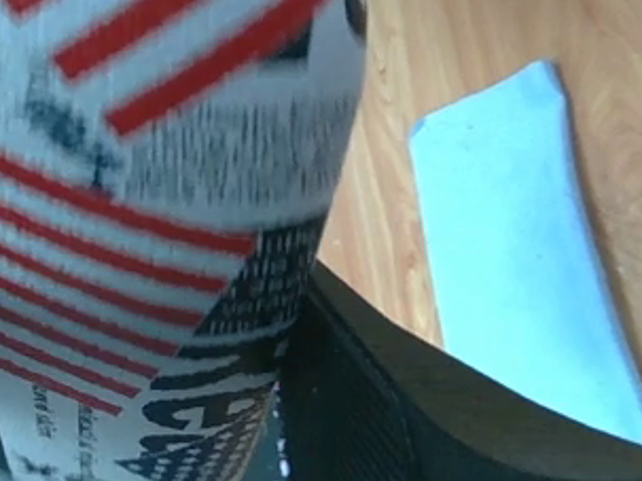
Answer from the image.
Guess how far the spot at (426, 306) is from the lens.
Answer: Approximately 0.384 metres.
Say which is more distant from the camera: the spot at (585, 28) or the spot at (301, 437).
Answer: The spot at (585, 28).
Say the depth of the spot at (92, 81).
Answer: Approximately 0.081 metres.
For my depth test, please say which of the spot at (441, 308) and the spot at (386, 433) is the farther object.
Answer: The spot at (441, 308).
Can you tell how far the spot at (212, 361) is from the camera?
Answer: Approximately 0.114 metres.
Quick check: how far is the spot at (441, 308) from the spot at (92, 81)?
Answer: Approximately 0.307 metres.
